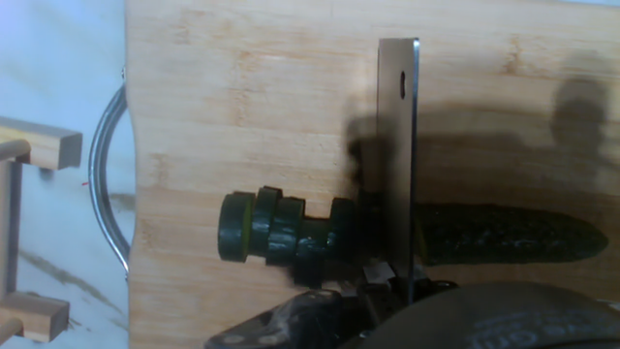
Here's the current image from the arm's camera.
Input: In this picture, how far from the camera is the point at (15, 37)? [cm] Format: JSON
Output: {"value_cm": 25.4}
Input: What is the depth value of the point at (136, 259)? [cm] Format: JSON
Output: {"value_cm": 26.3}
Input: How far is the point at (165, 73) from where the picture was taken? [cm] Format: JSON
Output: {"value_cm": 23.7}
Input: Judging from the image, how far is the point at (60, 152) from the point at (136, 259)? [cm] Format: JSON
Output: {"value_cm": 7.4}
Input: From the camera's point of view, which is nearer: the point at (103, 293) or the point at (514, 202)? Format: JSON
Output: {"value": "point at (514, 202)"}
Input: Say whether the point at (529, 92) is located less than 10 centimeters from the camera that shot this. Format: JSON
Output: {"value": false}
